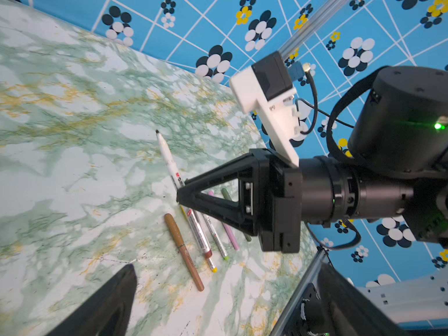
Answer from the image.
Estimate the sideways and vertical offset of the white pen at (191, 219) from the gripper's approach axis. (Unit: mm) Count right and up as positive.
[-63, -179]

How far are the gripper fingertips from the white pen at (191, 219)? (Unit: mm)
301

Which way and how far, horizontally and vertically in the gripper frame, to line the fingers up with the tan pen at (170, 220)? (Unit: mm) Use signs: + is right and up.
[-97, -160]

